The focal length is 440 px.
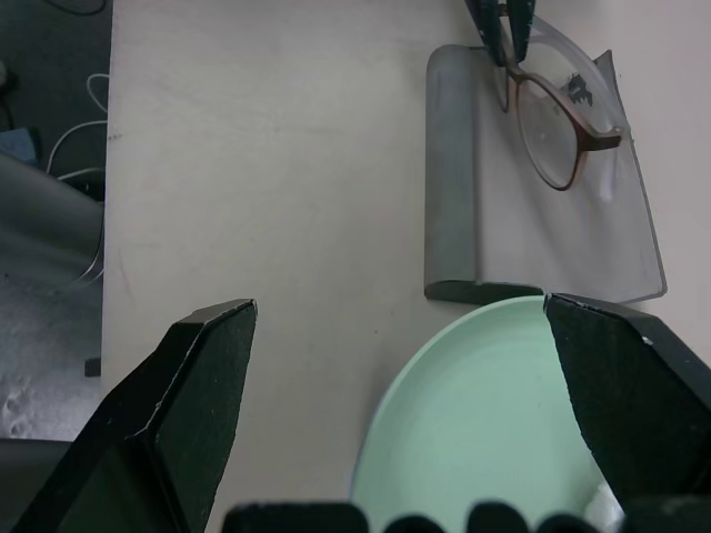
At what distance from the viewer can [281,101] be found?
0.226 metres

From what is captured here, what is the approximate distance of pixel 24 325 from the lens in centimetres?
79.6

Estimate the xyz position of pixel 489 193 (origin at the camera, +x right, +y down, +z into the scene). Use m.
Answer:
(0.067, -0.034, 0.209)

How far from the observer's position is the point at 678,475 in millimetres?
63

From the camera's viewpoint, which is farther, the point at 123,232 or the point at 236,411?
the point at 123,232

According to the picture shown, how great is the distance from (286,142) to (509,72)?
12.0 centimetres

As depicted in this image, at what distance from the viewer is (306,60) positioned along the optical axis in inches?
9.37

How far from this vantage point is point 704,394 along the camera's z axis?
61mm

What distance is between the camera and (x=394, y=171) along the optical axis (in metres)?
0.221

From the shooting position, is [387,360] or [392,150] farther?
[392,150]

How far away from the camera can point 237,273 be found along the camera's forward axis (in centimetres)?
19.1

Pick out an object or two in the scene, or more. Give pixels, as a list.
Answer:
- glasses (562, 127)

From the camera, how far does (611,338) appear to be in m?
0.078

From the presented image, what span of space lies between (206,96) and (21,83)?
3.342 ft

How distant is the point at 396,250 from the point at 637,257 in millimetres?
128

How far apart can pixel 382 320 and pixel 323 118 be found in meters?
0.109

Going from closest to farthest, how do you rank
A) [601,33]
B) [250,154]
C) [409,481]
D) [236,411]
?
[236,411] < [409,481] < [250,154] < [601,33]

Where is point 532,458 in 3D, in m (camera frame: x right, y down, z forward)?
(0.077, 0.081, 0.183)
